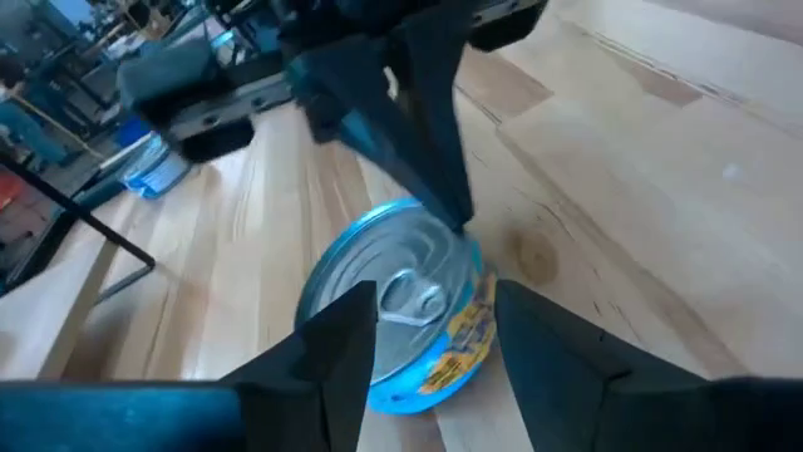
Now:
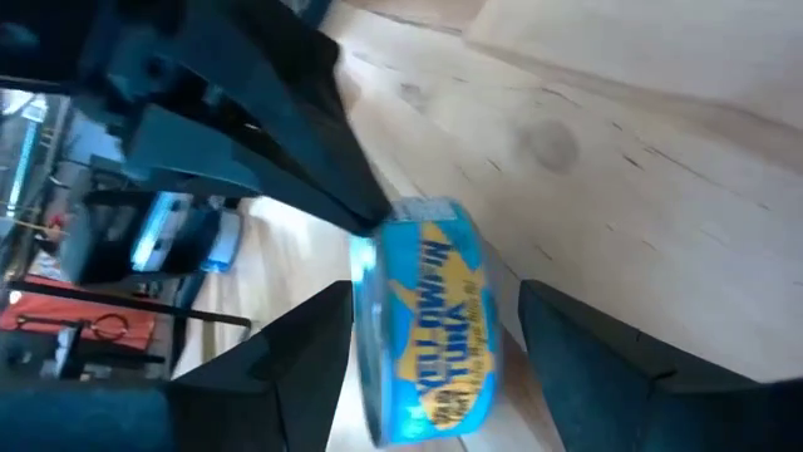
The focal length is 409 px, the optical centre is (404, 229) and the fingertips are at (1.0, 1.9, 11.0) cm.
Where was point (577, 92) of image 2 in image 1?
[573, 225]
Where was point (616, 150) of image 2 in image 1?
[588, 291]
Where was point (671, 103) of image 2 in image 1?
[645, 278]
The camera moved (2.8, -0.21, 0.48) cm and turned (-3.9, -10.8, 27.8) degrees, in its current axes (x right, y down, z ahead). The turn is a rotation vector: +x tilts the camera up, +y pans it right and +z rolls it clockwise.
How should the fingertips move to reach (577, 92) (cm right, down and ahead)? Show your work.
Same point in image 1: (573, 225)
Lens distortion: small
Corrected for the turn = (573, 225) rotated by (3.9, 10.8, -27.8) degrees = (639, 89)
Parallax in x = 639 - 577 = 62 px
Pixels from centre = 639 - 404 = 235 px
Depth = (focal length × move right - pixels from centre × move ahead) / parallax = (409 × 2.8 - 235 × 0.48) / 62 = (1145.2 - 112.8) / 62 = 1032.4 / 62 = 16.7 cm
Right of the camera = (x - centre x) × depth / focal length = (577 - 404) × 16.7 / 409 = 7.1 cm
Down from the camera = (y - centre y) × depth / focal length = (92 - 229) × 16.7 / 409 = -5.6 cm
Offset = (right, down, depth) - fingertips = (7.1, -5.6, 16.7) - (1.0, 1.9, 11.0) = (6.1, -7.5, 5.7) cm
Would closing now pinch that exact spot? no
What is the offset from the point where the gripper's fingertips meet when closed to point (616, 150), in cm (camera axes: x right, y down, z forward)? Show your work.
Same point in image 1: (588, 291)
Lens distortion: small
Corrected for the turn = (588, 291) rotated by (3.9, 10.8, -27.8) degrees = (690, 146)
Parallax in x = 690 - 616 = 74 px
Pixels from centre = 690 - 404 = 286 px
Depth = (focal length × move right - pixels from centre × move ahead) / parallax = (409 × 2.8 - 286 × 0.48) / 74 = (1145.2 - 137.28) / 74 = 1007.92 / 74 = 13.6 cm
Right of the camera = (x - centre x) × depth / focal length = (616 - 404) × 13.6 / 409 = 7.0 cm
Down from the camera = (y - centre y) × depth / focal length = (150 - 229) × 13.6 / 409 = -2.6 cm
Offset = (right, down, depth) - fingertips = (7.0, -2.6, 13.6) - (1.0, 1.9, 11.0) = (6.0, -4.5, 2.6) cm
Would closing now pinch that exact spot? no
